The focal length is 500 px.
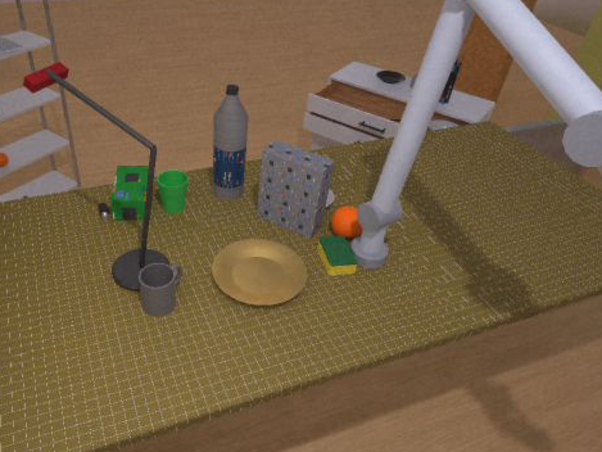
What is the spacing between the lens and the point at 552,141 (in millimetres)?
2362

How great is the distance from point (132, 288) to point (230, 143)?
446 millimetres

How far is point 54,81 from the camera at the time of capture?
914 millimetres

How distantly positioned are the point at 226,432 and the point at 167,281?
0.692m

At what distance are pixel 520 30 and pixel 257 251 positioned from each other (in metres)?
0.700

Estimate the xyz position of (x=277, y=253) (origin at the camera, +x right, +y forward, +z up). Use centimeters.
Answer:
(-6.0, 121.6, -6.7)

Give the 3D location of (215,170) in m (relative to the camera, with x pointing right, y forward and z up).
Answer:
(-0.235, 1.337, 0.151)

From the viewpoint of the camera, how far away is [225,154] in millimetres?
1288

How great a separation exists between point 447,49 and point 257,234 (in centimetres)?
61.4

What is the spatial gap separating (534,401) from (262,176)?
1.235 m

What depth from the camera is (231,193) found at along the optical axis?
1.366 m

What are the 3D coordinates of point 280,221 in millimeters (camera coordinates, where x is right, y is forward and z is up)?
(-58, 1308, 11)

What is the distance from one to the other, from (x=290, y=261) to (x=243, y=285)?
0.450ft

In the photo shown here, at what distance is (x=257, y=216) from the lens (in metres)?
1.337

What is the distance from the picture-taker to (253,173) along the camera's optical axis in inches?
58.91

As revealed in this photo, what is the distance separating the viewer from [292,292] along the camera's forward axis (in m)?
1.116

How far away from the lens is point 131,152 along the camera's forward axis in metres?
2.682

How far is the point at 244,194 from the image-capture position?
1409 mm
